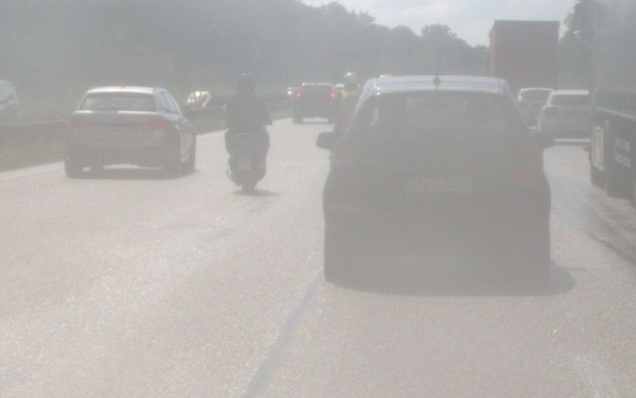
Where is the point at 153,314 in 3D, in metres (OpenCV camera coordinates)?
(-1.09, 0.76, 17.02)

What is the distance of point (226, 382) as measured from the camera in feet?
43.7

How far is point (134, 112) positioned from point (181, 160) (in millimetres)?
1063

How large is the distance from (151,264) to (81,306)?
4108 millimetres

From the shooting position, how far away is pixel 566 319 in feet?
54.4

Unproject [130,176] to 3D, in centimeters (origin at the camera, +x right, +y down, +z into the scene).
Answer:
(-301, -37, 4134)

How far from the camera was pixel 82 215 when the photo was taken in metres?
29.5

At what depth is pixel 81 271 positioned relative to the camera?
2098 centimetres

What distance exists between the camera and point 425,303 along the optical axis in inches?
711

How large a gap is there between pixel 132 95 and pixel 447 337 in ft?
84.7

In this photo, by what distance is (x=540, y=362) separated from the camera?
46.3 feet

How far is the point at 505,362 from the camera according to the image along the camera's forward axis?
14.1m

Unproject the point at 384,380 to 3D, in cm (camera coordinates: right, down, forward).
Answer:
(35, 93, 1326)

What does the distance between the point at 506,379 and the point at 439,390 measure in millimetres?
597

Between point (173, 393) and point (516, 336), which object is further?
point (516, 336)

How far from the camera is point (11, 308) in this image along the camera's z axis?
17.6m

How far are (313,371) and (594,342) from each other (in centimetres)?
242

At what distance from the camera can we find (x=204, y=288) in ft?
62.8

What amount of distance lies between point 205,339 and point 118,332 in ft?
1.77
